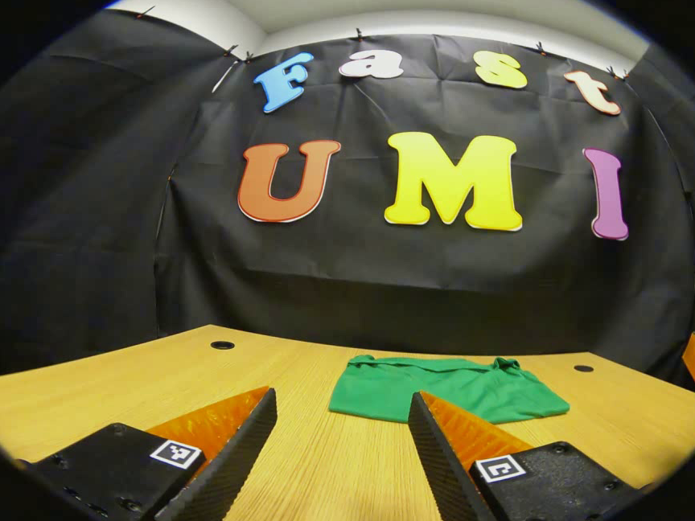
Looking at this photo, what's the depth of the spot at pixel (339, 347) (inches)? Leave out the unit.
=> 22.2
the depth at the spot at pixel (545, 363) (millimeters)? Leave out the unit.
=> 403
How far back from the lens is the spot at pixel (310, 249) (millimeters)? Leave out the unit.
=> 641
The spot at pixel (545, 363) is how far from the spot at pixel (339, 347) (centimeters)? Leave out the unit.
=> 48.9
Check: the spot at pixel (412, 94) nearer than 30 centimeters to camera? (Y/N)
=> N
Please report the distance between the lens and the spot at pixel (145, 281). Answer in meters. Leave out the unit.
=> 0.651
